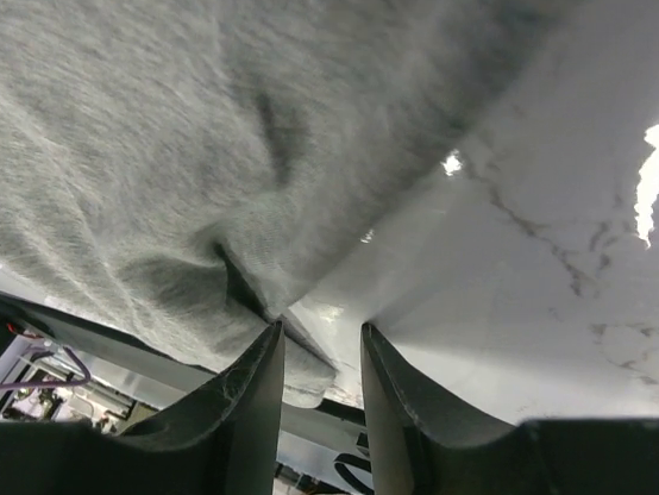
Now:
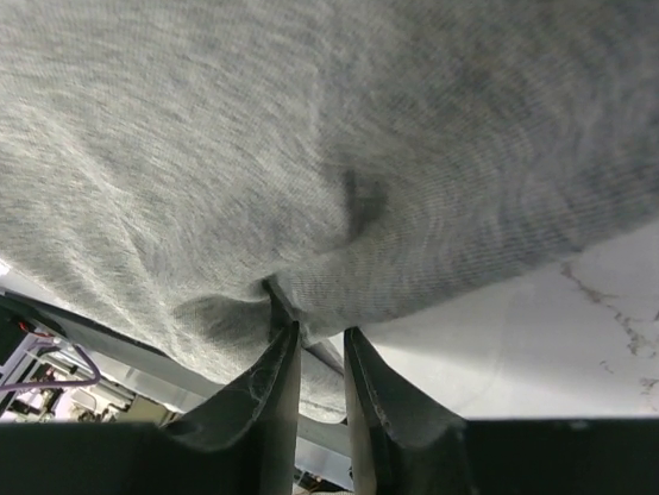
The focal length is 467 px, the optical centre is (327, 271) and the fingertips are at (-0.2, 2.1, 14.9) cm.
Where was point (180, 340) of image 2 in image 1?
[140, 315]
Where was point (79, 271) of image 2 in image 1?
[33, 244]
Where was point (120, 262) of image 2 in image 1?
[73, 232]
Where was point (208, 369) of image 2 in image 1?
[172, 346]
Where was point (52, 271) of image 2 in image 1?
[6, 244]
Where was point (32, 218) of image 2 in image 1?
out of view
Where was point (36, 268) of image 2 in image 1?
out of view
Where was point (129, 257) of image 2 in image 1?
[81, 226]
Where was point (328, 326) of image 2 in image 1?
[283, 290]
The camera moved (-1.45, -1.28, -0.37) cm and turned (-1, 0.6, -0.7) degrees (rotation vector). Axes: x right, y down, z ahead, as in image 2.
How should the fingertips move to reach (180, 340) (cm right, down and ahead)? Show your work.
In image 1: (140, 315)
Lens distortion: small
With the camera's turn undone = (140, 315) rotated by (1, -0.6, 0.7) degrees = (134, 305)
Parallax in x = 134 - 180 = -46 px
Pixels from centre = 134 - 327 = -193 px
Depth = (focal length · move right - pixels from centre · move ahead) / parallax = (467 · (-1.45) - (-193) · (-0.37)) / (-46) = (-677.15 - 71.41) / (-46) = -748.56 / (-46) = 16.3 cm
Right of the camera = (x - centre x) · depth / focal length = (180 - 327) · 16.3 / 467 = -5.1 cm
Down from the camera = (y - centre y) · depth / focal length = (340 - 271) · 16.3 / 467 = 2.4 cm
From the fingertips = (right, down, depth) - fingertips = (-5.1, 2.4, 16.3) - (-0.2, 2.1, 14.9) = (-4.9, 0.3, 1.4) cm
Between the fingers? maybe
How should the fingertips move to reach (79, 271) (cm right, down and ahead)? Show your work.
In image 1: (33, 244)
Lens distortion: small
With the camera's turn undone = (33, 244) rotated by (1, -0.6, 0.7) degrees = (26, 232)
Parallax in x = 26 - 79 = -53 px
Pixels from centre = 26 - 327 = -301 px
Depth = (focal length · move right - pixels from centre · move ahead) / parallax = (467 · (-1.45) - (-301) · (-0.37)) / (-53) = (-677.15 - 111.37) / (-53) = -788.52 / (-53) = 14.9 cm
Right of the camera = (x - centre x) · depth / focal length = (79 - 327) · 14.9 / 467 = -7.9 cm
Down from the camera = (y - centre y) · depth / focal length = (271 - 271) · 14.9 / 467 = 0.0 cm
From the fingertips = (right, down, depth) - fingertips = (-7.9, 0.0, 14.9) - (-0.2, 2.1, 14.9) = (-7.7, -2.1, 0.0) cm
Between the fingers? no
